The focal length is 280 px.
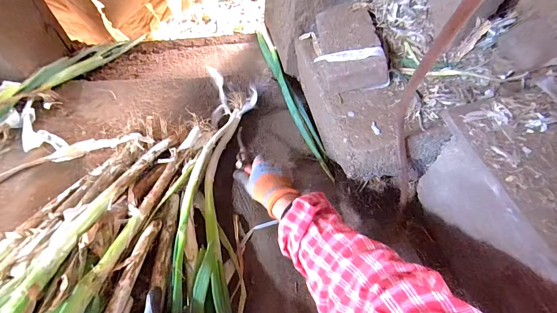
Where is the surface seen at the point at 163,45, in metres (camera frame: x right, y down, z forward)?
(-0.373, -0.361, 0.895)

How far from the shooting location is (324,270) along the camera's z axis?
0.345m

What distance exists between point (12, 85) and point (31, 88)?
0.032 metres

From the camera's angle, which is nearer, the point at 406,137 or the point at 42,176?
the point at 406,137

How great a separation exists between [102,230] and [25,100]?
38.3 centimetres

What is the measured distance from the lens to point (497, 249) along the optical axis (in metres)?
0.387

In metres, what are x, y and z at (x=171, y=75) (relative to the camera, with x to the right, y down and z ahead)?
(-0.311, -0.236, 0.803)

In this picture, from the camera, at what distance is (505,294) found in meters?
0.385

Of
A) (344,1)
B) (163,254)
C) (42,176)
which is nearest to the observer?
(163,254)

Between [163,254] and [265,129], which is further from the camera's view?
[265,129]

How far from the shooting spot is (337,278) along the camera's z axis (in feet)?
1.064

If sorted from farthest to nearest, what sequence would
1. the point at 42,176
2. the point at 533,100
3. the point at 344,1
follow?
the point at 344,1 → the point at 42,176 → the point at 533,100

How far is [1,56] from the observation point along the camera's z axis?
57.6cm

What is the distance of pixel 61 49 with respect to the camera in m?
0.785

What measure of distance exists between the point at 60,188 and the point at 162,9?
783mm

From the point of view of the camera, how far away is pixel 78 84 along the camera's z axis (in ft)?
2.213

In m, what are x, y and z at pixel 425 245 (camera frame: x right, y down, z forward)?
(0.277, 0.168, 0.519)

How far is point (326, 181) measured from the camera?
2.129 feet

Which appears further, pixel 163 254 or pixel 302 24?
pixel 302 24

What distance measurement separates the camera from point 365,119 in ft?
1.652

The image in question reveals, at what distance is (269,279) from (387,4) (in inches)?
23.87

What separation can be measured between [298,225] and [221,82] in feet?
1.674

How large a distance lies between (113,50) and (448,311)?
98.9 centimetres
